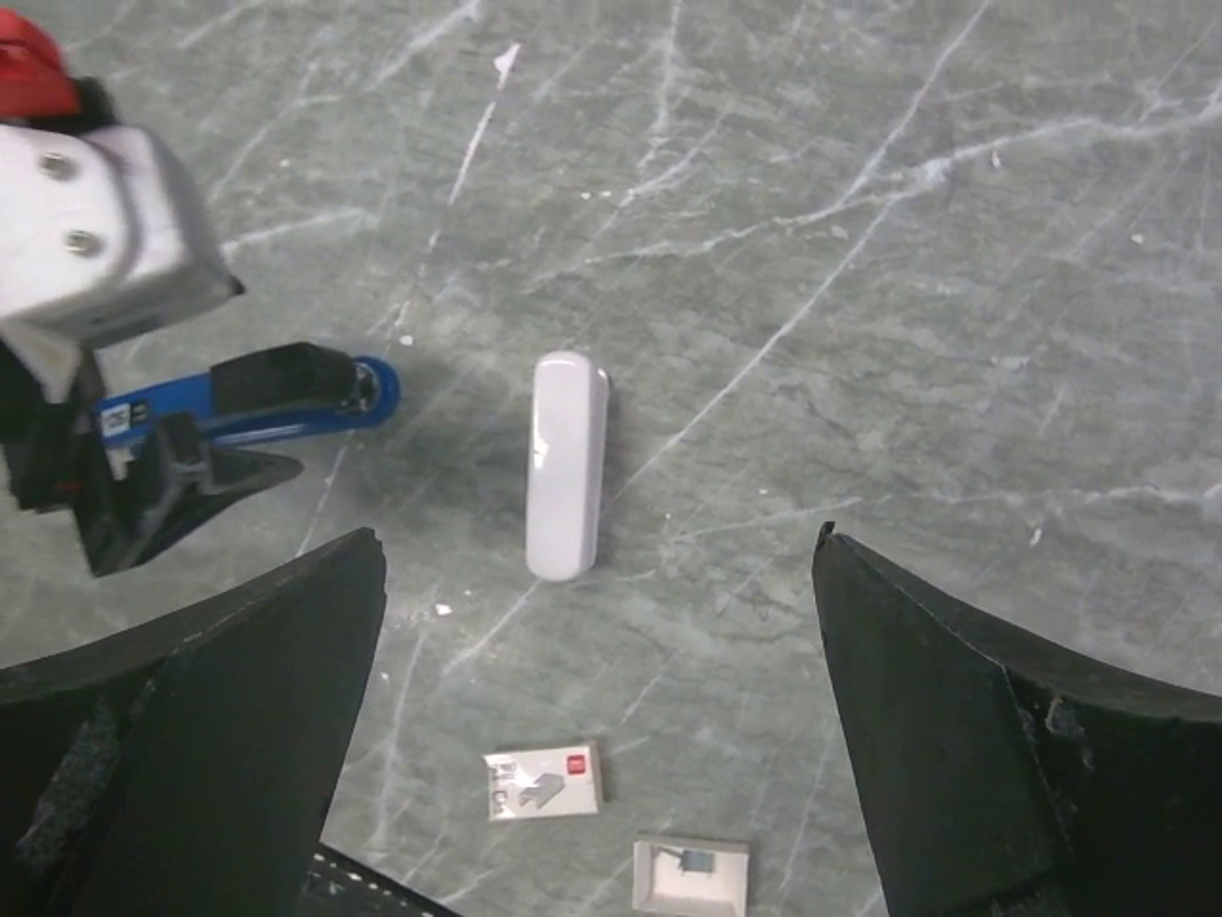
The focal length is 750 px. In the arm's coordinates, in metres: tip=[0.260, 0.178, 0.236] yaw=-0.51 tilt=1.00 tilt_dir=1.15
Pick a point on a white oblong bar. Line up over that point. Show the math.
White oblong bar: at (569, 383)
Where the gripper would land: (681, 543)
Offset right in the image ≈ -0.045 m
Offset up in the image ≈ 0.071 m
Image right, in the arm's axes = (cos(yaw), sin(yaw)) = (cos(-0.51), sin(-0.51)) = (0.873, -0.488)
Image up, in the arm's axes = (-sin(yaw), cos(yaw)) = (0.488, 0.873)
Move = offset right · image right + offset up · image up = -0.045 · (0.873, -0.488) + 0.071 · (0.488, 0.873) = (-0.005, 0.084) m
New position = tip + move = (0.260, 0.178) + (-0.005, 0.084) = (0.255, 0.262) m
Distance to move = √((-0.005)² + 0.084²) = 0.084 m
Lined up to begin with (within 0.02 m)? 0.084 ≥ 0.02, so no
